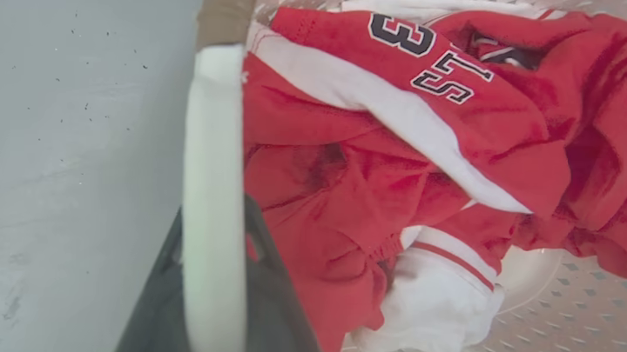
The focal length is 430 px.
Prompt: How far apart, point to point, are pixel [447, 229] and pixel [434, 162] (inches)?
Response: 2.1 inches

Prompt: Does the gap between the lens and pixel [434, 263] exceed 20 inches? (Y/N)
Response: N

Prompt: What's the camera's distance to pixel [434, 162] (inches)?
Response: 8.3 inches

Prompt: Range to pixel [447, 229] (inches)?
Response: 9.8 inches

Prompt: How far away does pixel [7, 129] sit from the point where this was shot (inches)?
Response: 10.2 inches

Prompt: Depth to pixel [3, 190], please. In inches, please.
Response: 9.9 inches

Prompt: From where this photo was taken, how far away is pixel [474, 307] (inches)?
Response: 10.0 inches

